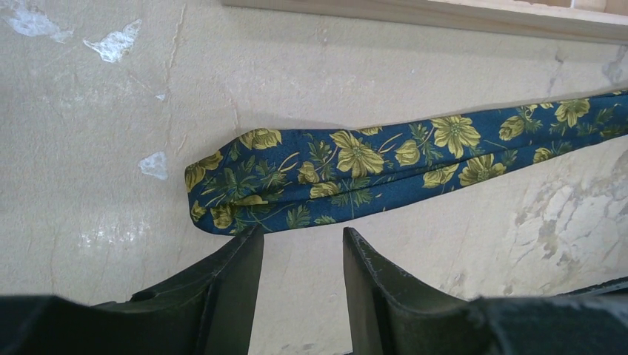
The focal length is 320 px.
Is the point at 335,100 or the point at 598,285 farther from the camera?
the point at 598,285

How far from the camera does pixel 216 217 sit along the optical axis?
19.9 cm

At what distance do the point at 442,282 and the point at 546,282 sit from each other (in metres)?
0.15

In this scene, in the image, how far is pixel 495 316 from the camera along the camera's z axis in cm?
3.2

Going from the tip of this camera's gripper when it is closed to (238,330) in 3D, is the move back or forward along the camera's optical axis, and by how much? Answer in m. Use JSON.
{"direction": "back", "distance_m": 0.046}

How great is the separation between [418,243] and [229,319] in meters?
0.22

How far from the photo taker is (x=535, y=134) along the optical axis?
0.28 m

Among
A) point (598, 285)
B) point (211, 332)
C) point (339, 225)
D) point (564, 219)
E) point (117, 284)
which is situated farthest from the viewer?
point (598, 285)

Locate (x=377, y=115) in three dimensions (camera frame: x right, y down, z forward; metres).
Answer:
(0.044, -0.048, 0.238)

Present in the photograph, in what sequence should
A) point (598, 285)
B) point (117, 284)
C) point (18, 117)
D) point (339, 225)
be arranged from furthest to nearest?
point (598, 285) → point (339, 225) → point (117, 284) → point (18, 117)

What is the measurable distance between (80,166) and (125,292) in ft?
0.28

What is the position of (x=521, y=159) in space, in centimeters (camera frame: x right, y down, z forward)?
(18.5, -1.8, 28.8)

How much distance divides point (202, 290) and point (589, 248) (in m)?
0.45

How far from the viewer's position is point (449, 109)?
25.8cm

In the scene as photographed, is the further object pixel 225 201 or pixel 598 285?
pixel 598 285

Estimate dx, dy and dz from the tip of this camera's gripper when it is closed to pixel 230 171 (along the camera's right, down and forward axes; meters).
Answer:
(-0.045, -0.029, 0.043)

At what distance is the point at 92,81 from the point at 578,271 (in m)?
0.50

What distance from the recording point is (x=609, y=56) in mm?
304

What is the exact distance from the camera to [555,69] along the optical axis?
0.937 ft

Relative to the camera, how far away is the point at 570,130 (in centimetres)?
29.3

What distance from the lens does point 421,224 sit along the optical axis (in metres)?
0.28

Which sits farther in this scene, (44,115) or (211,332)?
(44,115)

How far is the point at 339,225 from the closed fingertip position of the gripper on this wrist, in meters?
0.10

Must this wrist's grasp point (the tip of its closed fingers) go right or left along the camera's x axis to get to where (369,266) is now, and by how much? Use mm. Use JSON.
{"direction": "right", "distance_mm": 23}

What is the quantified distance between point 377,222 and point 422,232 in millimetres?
48

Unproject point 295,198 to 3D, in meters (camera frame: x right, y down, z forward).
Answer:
(-0.015, 0.013, 0.213)

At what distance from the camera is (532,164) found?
29.7cm
